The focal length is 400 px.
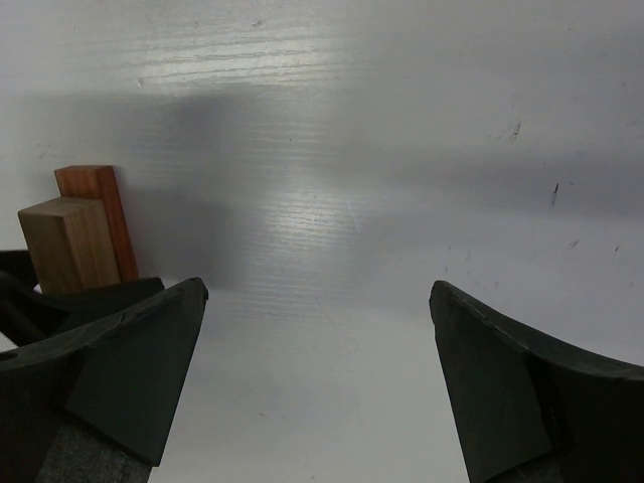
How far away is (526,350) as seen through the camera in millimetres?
81

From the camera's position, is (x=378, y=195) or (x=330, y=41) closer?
(x=330, y=41)

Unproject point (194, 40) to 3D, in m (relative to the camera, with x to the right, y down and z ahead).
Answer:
(-0.069, -0.101, 0.199)

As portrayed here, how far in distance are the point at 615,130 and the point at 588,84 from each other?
25 mm

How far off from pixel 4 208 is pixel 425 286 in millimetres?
284

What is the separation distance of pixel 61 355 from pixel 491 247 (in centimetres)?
19.2

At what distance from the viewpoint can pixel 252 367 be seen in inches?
10.86

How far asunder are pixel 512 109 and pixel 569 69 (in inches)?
1.05

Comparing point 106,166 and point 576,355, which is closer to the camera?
point 576,355

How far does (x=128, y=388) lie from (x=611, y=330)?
0.233 metres

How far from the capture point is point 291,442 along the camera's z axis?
0.296 m

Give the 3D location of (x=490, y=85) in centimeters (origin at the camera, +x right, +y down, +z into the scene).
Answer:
(7.3, -7.1, 18.0)

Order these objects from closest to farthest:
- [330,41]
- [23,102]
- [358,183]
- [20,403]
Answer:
[20,403]
[330,41]
[358,183]
[23,102]

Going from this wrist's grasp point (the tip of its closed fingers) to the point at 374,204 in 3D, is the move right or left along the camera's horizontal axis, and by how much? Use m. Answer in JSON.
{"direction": "right", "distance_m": 0.029}

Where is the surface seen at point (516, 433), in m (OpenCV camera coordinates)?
(0.038, 0.040, 0.080)

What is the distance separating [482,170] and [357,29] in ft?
0.295

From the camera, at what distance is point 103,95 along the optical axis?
0.724 ft

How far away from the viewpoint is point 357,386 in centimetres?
26.3

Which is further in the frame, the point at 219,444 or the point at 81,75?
the point at 219,444

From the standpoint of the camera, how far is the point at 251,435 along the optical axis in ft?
0.992

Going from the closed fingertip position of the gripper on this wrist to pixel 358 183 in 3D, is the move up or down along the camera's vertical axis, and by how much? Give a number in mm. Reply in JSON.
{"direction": "up", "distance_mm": 48}

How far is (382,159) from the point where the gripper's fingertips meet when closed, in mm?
86

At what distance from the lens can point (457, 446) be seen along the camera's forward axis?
0.265 meters

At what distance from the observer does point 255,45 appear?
195 millimetres

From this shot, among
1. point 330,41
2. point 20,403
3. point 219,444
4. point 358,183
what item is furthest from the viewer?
point 219,444

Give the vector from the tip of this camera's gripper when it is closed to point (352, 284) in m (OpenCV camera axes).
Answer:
(0.019, 0.008, 0.085)

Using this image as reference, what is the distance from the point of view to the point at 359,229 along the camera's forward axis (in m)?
0.220
